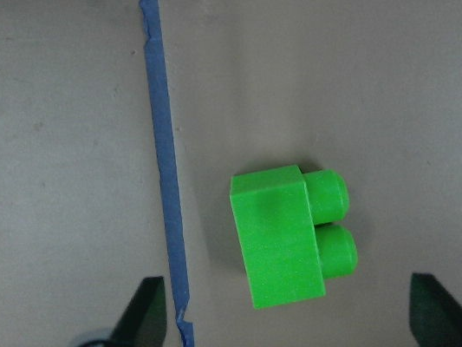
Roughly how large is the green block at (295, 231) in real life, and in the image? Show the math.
Real size ~ 6.8 cm
Opposite edges: (283, 166), (309, 298)
Size in pixels = sqrt((309 - 283)**2 + (298 - 166)**2) = 135 px
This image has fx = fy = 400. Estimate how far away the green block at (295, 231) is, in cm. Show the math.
Distance from the camera = focal length * real size / size in pixels = 400 * 6.8 / 135 = 20.1 cm
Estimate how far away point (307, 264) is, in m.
0.199
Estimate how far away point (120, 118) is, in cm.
21.5
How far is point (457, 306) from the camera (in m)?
0.120
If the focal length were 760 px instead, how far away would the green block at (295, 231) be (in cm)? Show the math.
Distance from the camera = focal length * real size / size in pixels = 760 * 6.8 / 135 = 38.3 cm
